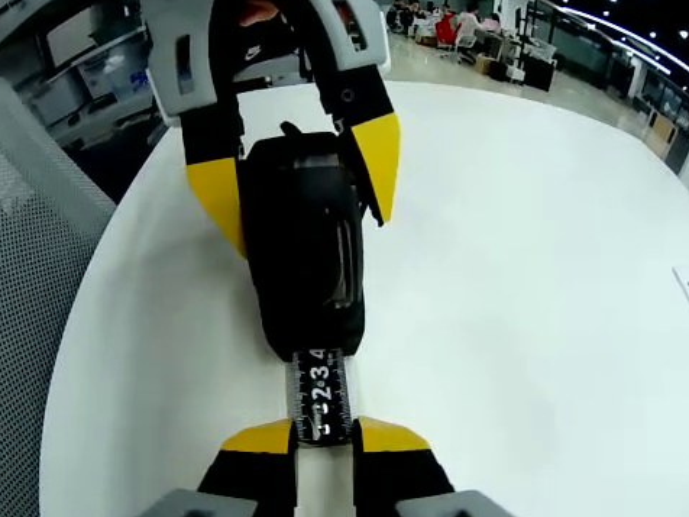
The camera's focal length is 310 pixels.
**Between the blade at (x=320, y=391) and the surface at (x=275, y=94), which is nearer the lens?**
blade at (x=320, y=391)

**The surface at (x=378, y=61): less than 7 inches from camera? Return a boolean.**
true

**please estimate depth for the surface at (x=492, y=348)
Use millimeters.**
147

